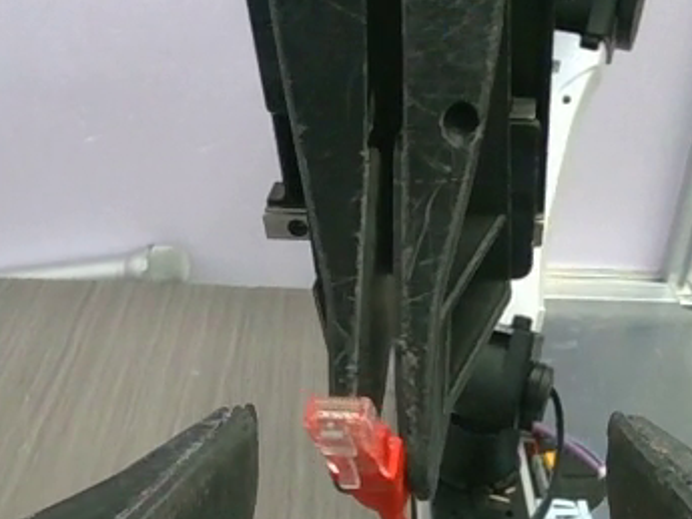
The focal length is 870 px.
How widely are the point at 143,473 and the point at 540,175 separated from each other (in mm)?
148

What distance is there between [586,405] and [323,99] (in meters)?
0.597

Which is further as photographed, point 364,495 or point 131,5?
point 131,5

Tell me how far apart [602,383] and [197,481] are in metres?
0.692

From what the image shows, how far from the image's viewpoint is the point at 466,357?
0.702 ft

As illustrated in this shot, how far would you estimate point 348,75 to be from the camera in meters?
0.190

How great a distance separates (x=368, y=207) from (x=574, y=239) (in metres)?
0.743

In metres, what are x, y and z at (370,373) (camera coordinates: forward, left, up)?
(0.188, -0.006, -0.025)

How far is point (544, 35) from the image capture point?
8.54 inches

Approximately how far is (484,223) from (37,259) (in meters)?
0.783

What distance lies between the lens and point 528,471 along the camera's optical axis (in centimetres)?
65.5

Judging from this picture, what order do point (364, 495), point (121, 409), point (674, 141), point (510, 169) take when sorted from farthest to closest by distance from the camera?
point (674, 141) → point (121, 409) → point (510, 169) → point (364, 495)

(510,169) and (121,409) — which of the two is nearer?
(510,169)

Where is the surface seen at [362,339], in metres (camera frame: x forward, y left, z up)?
(0.188, -0.004, -0.017)

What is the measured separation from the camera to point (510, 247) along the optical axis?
23.1 cm

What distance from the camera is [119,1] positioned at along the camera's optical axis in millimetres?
791

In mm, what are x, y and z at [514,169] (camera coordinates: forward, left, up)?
(220, -43, 23)

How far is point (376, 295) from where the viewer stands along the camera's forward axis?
0.193 m

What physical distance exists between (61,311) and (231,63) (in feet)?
0.914

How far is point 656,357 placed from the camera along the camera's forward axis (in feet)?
2.595

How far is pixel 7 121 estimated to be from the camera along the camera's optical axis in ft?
2.788

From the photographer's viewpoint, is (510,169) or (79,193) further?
(79,193)

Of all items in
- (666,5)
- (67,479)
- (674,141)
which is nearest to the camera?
(67,479)
